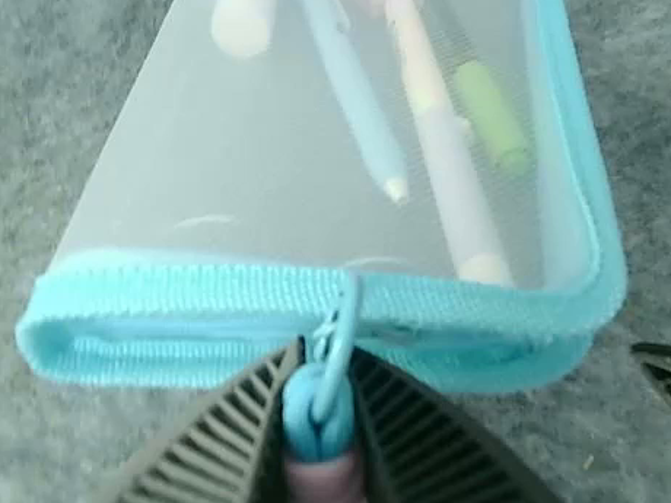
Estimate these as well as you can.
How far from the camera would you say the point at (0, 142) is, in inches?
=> About 9.9 inches from the camera.
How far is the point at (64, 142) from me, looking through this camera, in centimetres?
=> I'd say 24.6 centimetres.
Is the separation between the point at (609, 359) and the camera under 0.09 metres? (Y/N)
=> N
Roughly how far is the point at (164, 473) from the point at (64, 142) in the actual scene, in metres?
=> That's roughly 0.184 metres.
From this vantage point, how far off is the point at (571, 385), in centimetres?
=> I'd say 17.9 centimetres.
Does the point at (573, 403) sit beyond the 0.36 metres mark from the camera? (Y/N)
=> N
